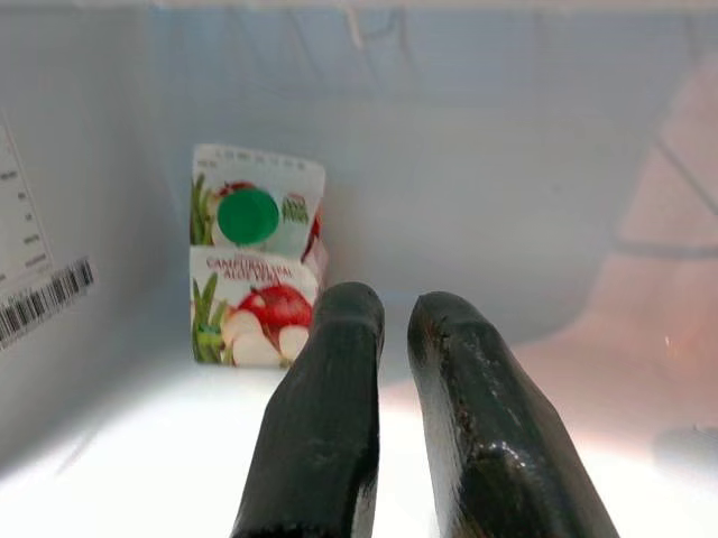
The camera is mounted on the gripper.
Query: Which object, the surface at (635, 352) or the surface at (505, 28), has more distance to the camera? Answer in a sentence.
Result: The farther one is the surface at (635, 352).
Query: Which object, the surface at (609, 254) or the surface at (20, 271), has more distance to the camera? Answer in a sentence.
Result: The farther one is the surface at (609, 254).
Query: Which object, the surface at (343, 348) or the surface at (61, 220), has more distance to the camera? Answer in a sentence.
Result: The farther one is the surface at (61, 220).
Query: If I'm looking through this camera, how far away is the surface at (374, 373)? Tell me briefly.
Result: 0.067 m, roughly.
Query: In three-dimensional space, how far apart are the surface at (61, 220) and the surface at (609, 254)? Tell me briefly.
Result: Estimated: 0.308 m.
Query: distance between the surface at (635, 352) and the surface at (505, 28)? Tell me briefly.
Result: Roughly 0.184 m.
Query: What's the spatial distance between the surface at (20, 271) and the surface at (374, 373)? Tell me briefly.
Result: About 0.227 m apart.
